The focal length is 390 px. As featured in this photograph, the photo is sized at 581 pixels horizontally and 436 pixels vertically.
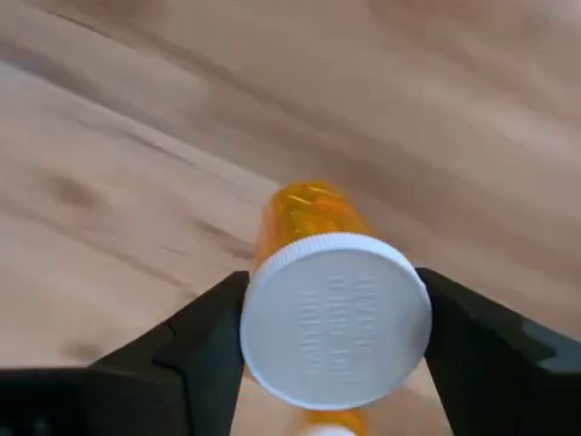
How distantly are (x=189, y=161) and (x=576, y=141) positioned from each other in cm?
25.1

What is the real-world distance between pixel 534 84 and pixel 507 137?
0.117 ft

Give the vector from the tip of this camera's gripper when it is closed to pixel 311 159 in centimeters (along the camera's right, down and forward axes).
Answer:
(0.1, -5.7, 15.2)

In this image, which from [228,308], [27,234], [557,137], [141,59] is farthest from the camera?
[27,234]

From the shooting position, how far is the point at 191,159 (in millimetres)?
272

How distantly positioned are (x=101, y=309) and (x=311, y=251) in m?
0.259

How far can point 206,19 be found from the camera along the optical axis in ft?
0.860

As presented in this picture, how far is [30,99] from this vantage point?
285 mm

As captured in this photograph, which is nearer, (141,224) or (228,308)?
(228,308)

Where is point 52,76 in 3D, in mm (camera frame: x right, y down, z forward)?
(-171, -101, 281)

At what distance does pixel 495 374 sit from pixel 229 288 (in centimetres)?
5.5

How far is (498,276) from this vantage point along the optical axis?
25.2 cm

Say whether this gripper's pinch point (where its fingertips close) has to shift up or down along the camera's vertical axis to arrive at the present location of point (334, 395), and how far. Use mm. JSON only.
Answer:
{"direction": "down", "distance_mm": 23}

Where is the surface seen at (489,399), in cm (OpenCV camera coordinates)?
(3.6, 3.3, 6.9)

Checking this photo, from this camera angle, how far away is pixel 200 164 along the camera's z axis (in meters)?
0.271

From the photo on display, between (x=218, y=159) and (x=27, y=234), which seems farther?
(x=27, y=234)

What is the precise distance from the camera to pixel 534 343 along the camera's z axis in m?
0.064

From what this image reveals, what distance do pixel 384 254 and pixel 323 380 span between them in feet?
0.106

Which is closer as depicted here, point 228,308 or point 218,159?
point 228,308

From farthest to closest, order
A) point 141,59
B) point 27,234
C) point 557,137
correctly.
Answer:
point 27,234, point 141,59, point 557,137

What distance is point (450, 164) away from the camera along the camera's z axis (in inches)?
9.83

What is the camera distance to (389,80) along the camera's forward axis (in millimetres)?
250

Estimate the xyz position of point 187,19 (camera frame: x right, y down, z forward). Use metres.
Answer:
(-0.070, -0.134, 0.264)

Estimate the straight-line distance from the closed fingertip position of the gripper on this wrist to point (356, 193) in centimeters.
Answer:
15.8

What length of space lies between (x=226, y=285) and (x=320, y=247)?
2.4 cm

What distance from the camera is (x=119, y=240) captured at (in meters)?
0.284

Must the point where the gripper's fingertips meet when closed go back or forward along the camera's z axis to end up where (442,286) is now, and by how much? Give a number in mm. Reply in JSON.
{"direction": "back", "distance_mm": 18}
